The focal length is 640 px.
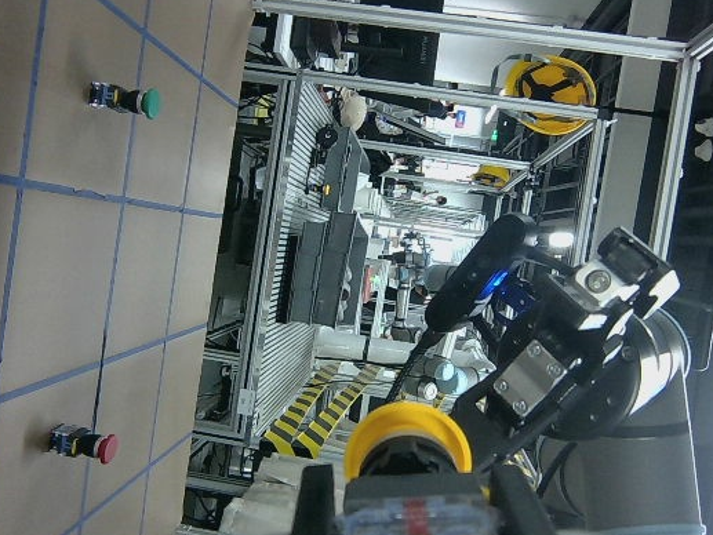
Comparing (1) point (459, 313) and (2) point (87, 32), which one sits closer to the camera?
(1) point (459, 313)

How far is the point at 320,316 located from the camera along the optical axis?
2.215 meters

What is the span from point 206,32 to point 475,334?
0.938m

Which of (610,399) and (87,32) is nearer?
(610,399)

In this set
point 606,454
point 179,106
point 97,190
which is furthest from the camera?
point 179,106

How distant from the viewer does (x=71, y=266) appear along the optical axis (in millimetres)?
815

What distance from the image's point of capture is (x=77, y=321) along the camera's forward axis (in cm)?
85.5

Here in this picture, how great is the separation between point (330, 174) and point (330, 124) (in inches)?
7.66

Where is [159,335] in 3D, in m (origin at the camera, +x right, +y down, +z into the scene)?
(-0.353, 0.122, 1.146)

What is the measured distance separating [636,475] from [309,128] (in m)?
1.942

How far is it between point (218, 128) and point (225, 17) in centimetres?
21.1

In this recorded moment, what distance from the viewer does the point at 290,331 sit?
240.3 centimetres

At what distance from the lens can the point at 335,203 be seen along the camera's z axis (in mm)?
2585

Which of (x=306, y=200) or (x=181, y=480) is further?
(x=306, y=200)

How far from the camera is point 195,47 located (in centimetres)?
110.4

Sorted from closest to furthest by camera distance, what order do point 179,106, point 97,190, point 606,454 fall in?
point 606,454 < point 97,190 < point 179,106

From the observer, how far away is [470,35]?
4.317ft

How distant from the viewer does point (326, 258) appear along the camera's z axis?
2238 millimetres

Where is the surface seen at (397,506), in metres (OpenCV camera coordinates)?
(0.009, 0.054, 0.144)

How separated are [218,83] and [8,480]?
2.615ft

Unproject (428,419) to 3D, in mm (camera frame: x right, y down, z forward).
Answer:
(21, 45, 188)

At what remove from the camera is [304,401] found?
256.3 centimetres

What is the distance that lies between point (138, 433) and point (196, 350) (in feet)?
0.887
